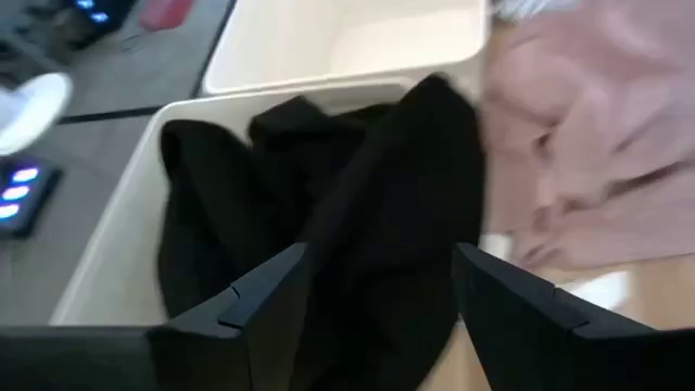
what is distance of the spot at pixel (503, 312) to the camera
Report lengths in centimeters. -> 7.6 cm
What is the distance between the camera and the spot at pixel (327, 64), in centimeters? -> 65.2 cm
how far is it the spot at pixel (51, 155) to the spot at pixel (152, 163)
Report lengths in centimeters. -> 253.6 cm
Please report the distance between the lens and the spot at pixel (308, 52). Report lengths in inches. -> 23.4 in
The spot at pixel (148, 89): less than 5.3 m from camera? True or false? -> true
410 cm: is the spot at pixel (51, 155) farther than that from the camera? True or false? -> false
